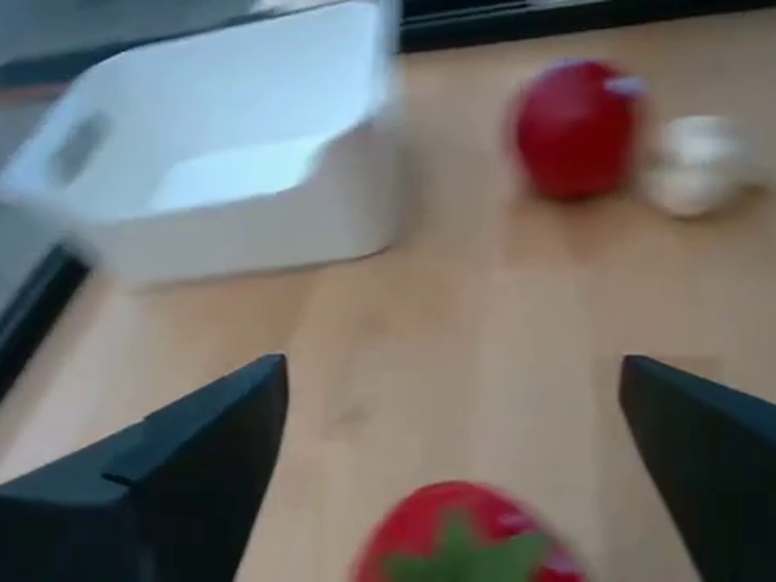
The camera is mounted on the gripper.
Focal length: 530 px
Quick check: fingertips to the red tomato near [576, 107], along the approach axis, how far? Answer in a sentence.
Moving straight along its axis, the tool tip reaches the level of the red tomato near [576, 107] after 17.1 cm.

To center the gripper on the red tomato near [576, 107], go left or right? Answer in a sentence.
The red tomato near [576, 107] is positioned to the gripper's right.

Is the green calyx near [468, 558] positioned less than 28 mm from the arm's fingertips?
nope

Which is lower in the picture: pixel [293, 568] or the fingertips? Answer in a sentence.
Pixel [293, 568] is lower in the picture.

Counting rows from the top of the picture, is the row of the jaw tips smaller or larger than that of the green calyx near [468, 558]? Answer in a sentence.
The row number is smaller for the jaw tips.

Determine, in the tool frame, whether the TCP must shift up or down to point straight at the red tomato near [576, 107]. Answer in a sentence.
For pointing at the red tomato near [576, 107], the required vertical shift in gripper coordinates is up.

